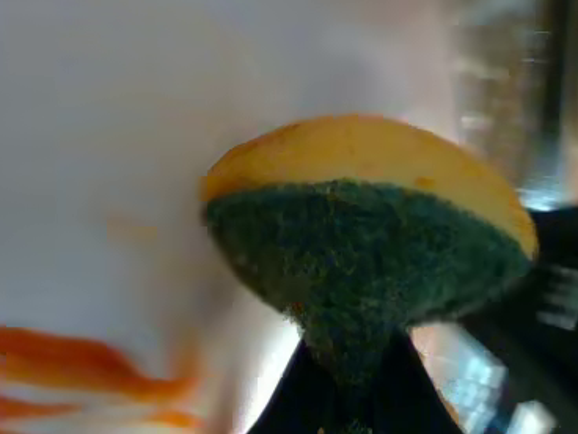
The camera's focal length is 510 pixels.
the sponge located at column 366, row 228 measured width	0.040 m
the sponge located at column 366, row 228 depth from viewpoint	0.072 m
